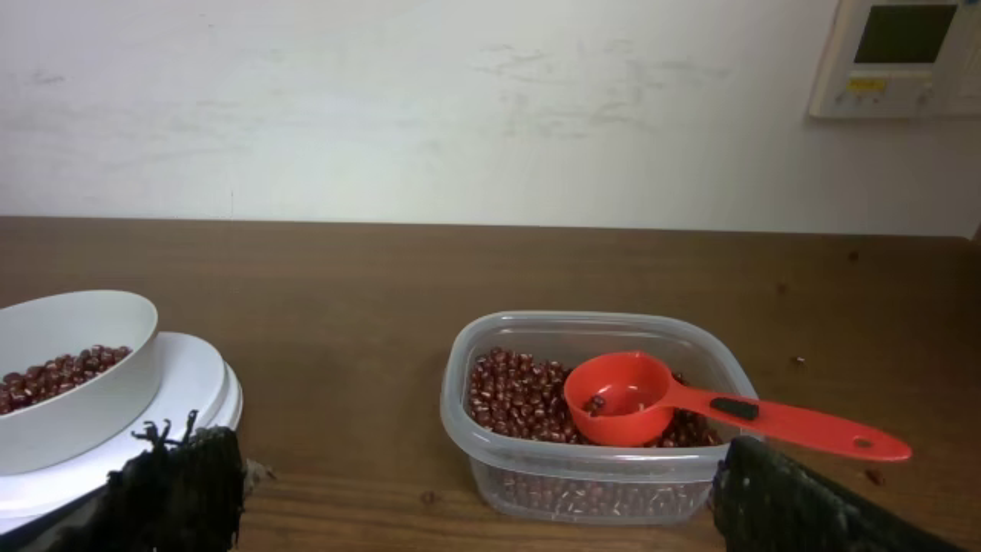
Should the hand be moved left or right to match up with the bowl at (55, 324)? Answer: Left
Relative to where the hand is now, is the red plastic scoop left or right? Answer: Right
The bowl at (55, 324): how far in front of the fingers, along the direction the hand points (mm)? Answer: Roughly 200 mm
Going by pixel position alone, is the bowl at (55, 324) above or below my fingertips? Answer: Above
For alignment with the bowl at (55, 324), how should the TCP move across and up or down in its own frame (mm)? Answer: Left: 277 mm; down: 89 mm
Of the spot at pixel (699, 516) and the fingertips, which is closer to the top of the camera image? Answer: The fingertips
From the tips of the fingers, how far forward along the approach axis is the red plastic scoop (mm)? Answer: Roughly 169 mm
